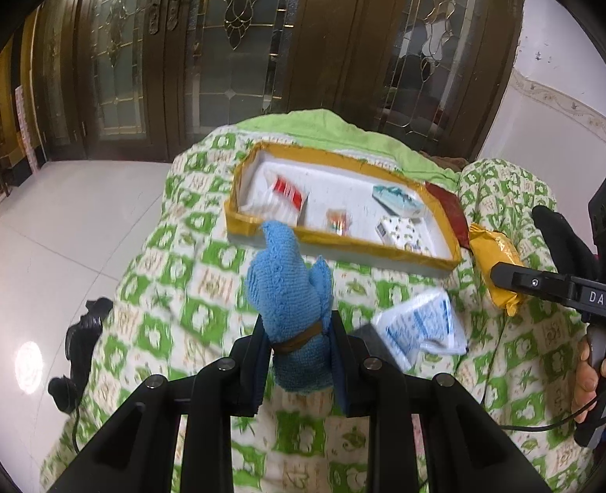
Q: Relative to the rolled blue towel at x=288, y=288, how far back does the blue-printed white pouch at x=422, y=326 sit?
A: That's about 4.3in.
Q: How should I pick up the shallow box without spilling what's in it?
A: Keep it level, using both hands.
Q: The green-and-white quilt at x=171, y=304 — depth?
A: I'd estimate 7.8in.
Q: What is the distance between the camera and the point at x=494, y=261?
A: The depth is 5.6in.
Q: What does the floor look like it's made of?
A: It looks like glossy, pale tiles.
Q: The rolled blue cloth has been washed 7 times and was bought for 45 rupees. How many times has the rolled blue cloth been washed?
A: It has been washed 7 times.
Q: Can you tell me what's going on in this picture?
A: A black gripper holds a rolled blue cloth above a patterned green and white cover, with a shallow white box of small packets behind it and another black handheld device at the right.
Q: the gold-rimmed white tray at x=339, y=243 further than 5in from cam
(Y/N)
A: Y
